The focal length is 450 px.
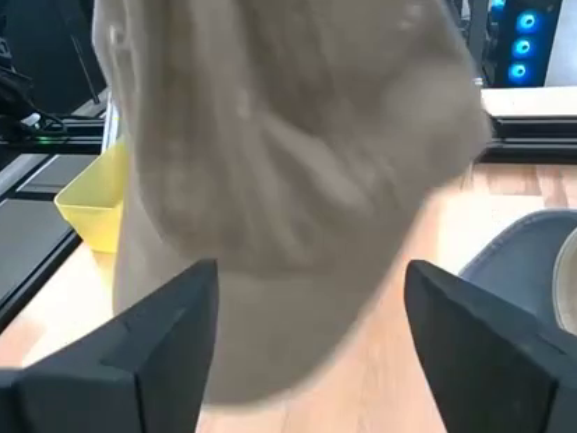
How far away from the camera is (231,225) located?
0.524ft

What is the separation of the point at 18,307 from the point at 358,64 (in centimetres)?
42.2

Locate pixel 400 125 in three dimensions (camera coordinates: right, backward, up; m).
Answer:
(0.040, -0.164, 0.033)

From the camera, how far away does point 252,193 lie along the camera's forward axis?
0.156 m

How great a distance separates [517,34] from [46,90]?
8.139ft

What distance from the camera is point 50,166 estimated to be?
8.711 feet

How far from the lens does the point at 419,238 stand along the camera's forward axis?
433mm

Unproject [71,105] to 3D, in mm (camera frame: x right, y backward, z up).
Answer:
(-1326, -2696, 680)

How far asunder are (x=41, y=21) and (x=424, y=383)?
283.3 centimetres

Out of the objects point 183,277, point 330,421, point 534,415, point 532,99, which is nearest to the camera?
point 534,415

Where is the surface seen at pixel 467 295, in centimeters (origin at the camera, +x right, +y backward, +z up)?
(3.4, -8.7, -1.5)

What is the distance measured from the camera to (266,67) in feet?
0.496

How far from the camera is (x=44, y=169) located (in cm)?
263.1

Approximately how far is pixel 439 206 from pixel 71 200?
0.375m

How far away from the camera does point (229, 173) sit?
15.4 cm

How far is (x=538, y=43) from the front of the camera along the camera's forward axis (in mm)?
2146

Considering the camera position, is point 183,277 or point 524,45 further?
point 524,45

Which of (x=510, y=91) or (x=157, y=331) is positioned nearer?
(x=157, y=331)

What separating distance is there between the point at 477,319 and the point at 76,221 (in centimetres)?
44.3

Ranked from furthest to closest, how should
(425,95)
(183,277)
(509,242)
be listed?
(509,242) > (425,95) > (183,277)

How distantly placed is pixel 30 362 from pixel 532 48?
242.7 centimetres

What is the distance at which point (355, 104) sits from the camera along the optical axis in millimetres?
162

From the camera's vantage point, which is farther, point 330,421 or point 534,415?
point 330,421
